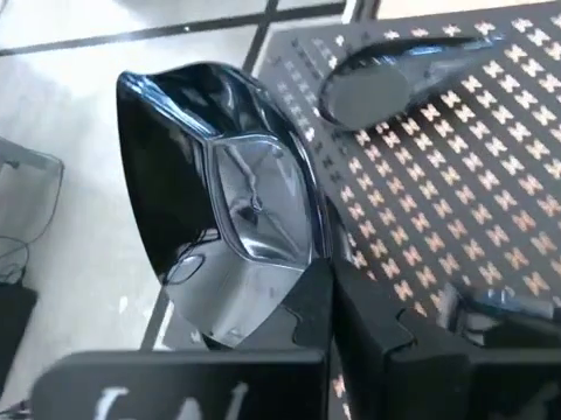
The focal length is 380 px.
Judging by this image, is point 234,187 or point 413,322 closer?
point 413,322

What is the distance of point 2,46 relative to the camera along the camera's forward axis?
3.48 meters

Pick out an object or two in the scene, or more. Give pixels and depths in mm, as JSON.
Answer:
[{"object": "teardrop plate", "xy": [389, 82], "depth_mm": 187}]

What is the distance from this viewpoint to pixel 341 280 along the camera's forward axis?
87 mm

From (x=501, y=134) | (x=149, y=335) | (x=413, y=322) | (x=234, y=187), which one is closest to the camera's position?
(x=413, y=322)

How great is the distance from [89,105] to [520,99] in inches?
104.42

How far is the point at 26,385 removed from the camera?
1.84 metres

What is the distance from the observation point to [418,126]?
0.17m

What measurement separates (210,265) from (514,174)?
12.3 centimetres

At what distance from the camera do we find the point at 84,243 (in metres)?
1.97

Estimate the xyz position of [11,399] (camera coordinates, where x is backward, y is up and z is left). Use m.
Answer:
(-1.874, -0.923, 1.306)

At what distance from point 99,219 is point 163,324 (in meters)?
0.75

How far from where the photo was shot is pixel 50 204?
222.7 centimetres

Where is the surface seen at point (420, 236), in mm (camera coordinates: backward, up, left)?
(-158, -11, -60)

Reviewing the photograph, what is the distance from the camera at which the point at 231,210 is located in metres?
0.13

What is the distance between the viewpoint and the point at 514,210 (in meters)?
0.14

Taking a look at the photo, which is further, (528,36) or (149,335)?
(149,335)

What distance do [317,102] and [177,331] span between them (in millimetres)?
151
